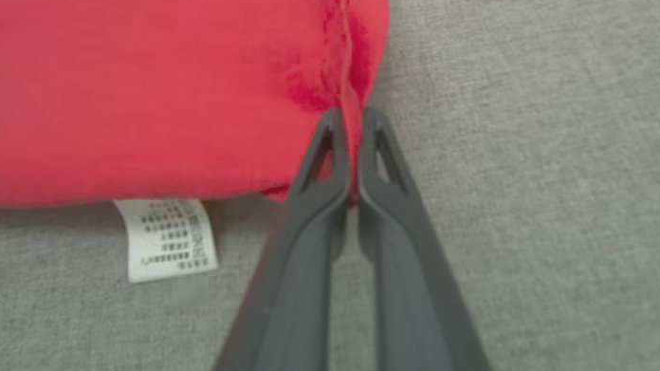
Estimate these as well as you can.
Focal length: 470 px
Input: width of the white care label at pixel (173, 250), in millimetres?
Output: about 24 millimetres
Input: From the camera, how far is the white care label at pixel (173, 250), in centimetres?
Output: about 12.6 centimetres
